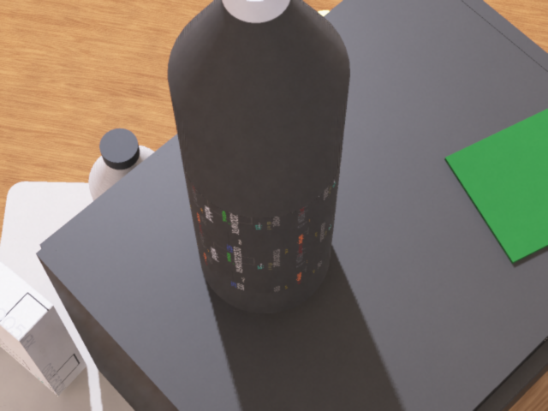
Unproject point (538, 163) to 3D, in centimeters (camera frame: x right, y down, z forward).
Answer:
(18.2, -2.9, 76.9)

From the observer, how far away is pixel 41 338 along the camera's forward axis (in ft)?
2.871

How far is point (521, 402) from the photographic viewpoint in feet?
2.891

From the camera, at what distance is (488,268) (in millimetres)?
741

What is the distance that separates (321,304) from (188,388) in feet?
0.335

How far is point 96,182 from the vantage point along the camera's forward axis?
90.3cm

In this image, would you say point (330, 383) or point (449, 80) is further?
point (449, 80)

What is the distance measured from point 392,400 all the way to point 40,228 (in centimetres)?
47.3

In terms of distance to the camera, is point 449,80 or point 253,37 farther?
point 449,80

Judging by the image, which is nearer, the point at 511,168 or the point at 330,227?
the point at 330,227

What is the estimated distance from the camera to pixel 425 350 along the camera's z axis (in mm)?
718

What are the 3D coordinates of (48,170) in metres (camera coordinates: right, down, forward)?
(-0.404, -0.062, 1.997)

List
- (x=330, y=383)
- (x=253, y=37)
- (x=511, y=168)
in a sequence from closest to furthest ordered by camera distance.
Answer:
(x=253, y=37), (x=330, y=383), (x=511, y=168)

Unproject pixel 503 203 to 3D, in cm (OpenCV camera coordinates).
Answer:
(15.6, -0.1, 75.7)

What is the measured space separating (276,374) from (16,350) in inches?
11.82

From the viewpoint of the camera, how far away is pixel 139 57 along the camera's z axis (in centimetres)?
209.4

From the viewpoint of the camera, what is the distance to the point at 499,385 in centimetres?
72.3

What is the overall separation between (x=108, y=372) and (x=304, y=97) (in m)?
0.493

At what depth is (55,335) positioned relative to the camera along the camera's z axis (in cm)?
89.4

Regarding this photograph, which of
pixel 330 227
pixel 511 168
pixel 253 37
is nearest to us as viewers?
pixel 253 37

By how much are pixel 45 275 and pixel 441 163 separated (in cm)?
43.3

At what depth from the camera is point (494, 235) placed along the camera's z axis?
2.457 feet

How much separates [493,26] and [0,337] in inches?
18.70
